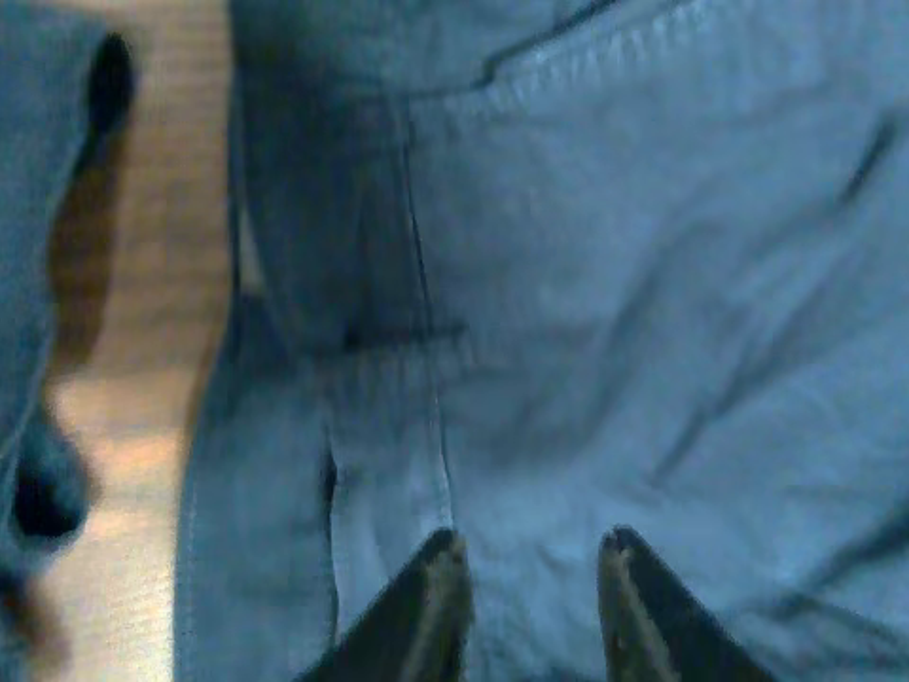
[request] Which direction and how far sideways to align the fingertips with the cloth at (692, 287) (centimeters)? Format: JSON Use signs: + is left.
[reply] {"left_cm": -5.1}
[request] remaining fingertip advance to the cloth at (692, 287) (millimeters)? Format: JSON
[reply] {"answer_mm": 116}
